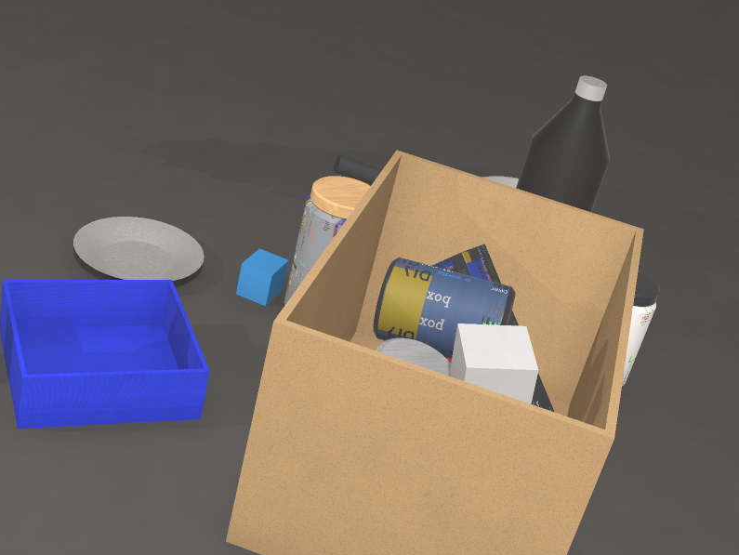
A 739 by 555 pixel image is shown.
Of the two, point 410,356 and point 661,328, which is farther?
point 661,328

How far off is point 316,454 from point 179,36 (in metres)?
1.232

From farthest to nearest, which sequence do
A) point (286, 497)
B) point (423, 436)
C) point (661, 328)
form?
1. point (661, 328)
2. point (286, 497)
3. point (423, 436)

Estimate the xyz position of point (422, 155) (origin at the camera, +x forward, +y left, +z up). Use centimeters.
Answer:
(176.1, -8.0, 18.4)

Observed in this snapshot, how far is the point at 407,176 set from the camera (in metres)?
1.188

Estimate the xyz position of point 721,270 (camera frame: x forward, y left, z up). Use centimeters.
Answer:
(164.4, -49.8, 0.9)

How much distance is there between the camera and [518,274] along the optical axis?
1204mm

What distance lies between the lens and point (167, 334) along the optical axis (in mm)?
1190

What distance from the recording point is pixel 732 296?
1581mm

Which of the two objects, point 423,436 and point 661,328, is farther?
point 661,328

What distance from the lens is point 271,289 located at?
4.240ft

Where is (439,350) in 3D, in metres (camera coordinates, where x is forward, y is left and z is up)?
(0.997, -0.060, -0.063)

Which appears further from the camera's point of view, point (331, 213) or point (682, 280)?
point (682, 280)

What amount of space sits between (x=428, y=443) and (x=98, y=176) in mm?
759

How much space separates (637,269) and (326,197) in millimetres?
331

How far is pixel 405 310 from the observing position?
38.73 inches

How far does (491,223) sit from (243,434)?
0.330 meters

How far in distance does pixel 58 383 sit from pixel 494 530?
402 mm

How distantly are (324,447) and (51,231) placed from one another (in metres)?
0.573

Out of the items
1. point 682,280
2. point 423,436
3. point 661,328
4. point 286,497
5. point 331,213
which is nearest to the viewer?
point 423,436

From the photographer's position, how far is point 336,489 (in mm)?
910

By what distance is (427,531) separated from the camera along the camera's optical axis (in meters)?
0.905

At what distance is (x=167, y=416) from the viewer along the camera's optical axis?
3.542 feet
